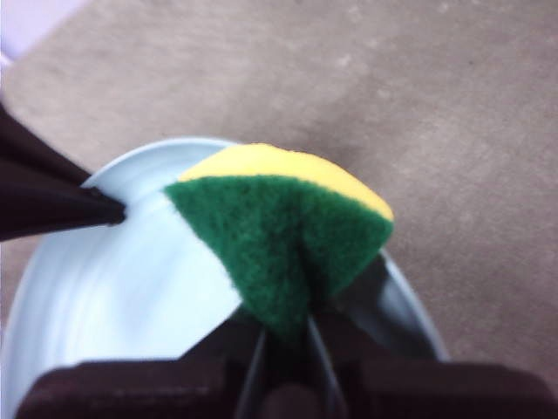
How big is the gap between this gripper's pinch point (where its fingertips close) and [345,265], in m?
0.03

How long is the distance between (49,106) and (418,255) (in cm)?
50.2

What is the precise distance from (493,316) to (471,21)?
0.30 meters

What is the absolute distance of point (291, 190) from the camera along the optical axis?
0.09 m

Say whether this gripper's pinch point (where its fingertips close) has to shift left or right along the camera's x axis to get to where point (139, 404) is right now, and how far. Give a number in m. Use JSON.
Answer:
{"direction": "left", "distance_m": 0.020}

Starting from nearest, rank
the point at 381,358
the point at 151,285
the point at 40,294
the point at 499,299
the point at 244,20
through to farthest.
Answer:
the point at 381,358 → the point at 40,294 → the point at 151,285 → the point at 499,299 → the point at 244,20

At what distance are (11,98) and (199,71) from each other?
0.29 metres

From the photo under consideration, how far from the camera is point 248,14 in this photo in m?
0.51

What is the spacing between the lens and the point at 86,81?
1.741 ft

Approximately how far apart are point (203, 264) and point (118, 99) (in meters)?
0.36

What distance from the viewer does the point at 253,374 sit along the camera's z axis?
7.6cm

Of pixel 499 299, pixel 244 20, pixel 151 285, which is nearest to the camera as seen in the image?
pixel 151 285

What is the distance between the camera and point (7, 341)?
0.613 feet

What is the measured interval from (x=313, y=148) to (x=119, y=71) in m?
0.31

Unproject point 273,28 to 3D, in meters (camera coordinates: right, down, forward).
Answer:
(-0.015, -0.221, 0.485)

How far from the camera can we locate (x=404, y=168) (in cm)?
35.6

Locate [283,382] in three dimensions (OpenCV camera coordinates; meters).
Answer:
(-0.001, 0.047, 0.107)

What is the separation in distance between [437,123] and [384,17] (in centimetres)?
15.9

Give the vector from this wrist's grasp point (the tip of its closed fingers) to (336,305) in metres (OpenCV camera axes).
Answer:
(0.021, 0.014, 0.027)

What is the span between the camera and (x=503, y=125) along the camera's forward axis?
35.1 centimetres

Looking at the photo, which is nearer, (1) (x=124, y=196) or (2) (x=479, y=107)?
(1) (x=124, y=196)

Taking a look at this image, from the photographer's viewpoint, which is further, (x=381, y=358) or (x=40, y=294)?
(x=40, y=294)

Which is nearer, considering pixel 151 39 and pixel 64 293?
pixel 64 293

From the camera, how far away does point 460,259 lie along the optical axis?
0.31 m

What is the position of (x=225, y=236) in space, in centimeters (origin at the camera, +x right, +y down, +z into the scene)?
(-1.5, 0.7, 9.5)

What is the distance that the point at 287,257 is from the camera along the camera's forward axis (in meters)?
0.10

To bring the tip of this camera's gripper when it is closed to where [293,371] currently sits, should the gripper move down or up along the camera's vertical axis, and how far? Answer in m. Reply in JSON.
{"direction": "down", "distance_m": 0.018}
